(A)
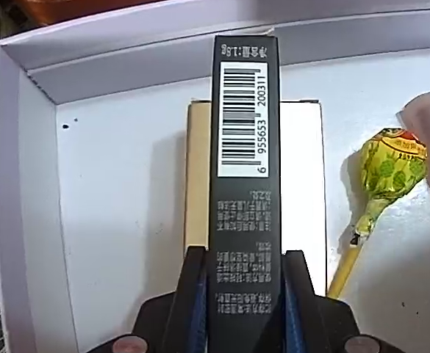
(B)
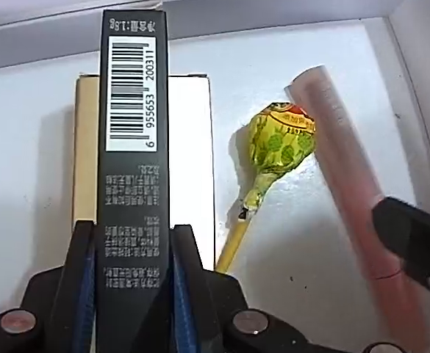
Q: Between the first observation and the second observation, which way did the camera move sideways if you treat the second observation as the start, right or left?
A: Left
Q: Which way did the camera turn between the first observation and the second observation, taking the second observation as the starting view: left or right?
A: Left
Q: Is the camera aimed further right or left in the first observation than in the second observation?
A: Left
